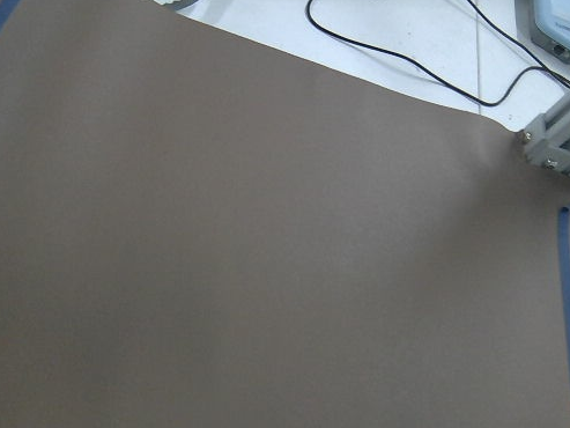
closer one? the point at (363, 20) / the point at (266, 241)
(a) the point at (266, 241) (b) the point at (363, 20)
(a) the point at (266, 241)
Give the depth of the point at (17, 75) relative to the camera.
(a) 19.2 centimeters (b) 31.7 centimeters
(b) 31.7 centimeters
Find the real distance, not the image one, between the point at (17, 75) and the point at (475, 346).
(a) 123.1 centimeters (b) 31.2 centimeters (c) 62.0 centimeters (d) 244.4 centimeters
(b) 31.2 centimeters
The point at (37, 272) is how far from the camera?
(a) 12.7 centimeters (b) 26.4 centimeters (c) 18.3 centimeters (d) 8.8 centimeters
(b) 26.4 centimeters
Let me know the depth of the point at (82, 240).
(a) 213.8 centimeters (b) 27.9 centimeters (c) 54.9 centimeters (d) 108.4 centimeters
(b) 27.9 centimeters
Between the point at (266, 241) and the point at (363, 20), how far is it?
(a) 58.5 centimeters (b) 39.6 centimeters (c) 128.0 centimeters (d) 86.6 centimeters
(b) 39.6 centimeters
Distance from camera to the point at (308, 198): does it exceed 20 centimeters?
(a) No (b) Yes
(b) Yes
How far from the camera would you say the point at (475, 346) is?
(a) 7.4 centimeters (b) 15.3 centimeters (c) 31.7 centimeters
(c) 31.7 centimeters
